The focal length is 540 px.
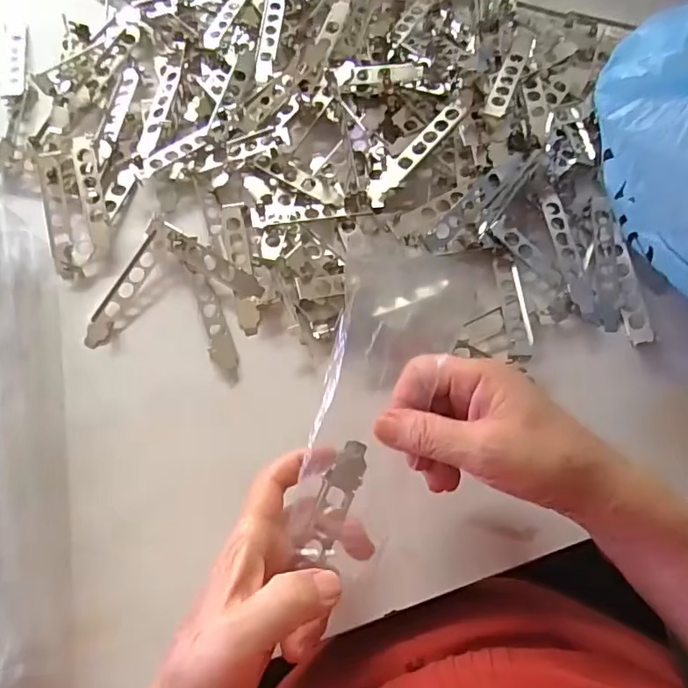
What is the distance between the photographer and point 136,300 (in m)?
0.451

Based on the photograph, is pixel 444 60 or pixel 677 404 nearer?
pixel 677 404

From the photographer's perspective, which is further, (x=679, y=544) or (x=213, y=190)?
(x=213, y=190)

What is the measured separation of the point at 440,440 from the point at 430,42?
406 mm

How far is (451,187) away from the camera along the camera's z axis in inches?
18.62

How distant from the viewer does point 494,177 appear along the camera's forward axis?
46.6cm

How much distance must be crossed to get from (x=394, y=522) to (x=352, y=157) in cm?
31.1

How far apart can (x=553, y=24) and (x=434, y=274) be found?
0.321 metres

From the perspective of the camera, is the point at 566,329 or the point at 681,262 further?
the point at 566,329

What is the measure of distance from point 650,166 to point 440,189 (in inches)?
6.88

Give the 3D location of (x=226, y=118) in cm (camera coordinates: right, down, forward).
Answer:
(-10.8, -20.8, 49.6)

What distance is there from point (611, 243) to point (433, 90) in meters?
0.210

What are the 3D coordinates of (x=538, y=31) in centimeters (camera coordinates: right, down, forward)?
(19.7, -31.8, 54.6)

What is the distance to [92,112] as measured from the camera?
1.699 feet

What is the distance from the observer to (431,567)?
38.1 cm

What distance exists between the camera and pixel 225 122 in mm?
494

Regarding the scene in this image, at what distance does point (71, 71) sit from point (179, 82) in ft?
0.346

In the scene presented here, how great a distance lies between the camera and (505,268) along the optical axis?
457 mm

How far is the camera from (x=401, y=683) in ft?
1.045

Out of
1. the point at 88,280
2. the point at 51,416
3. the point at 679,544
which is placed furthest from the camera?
the point at 88,280

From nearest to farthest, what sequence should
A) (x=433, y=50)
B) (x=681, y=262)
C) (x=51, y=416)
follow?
(x=681, y=262) → (x=51, y=416) → (x=433, y=50)

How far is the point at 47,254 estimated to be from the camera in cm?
46.0

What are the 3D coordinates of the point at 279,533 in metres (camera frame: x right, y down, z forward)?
(-0.038, 0.110, 0.313)
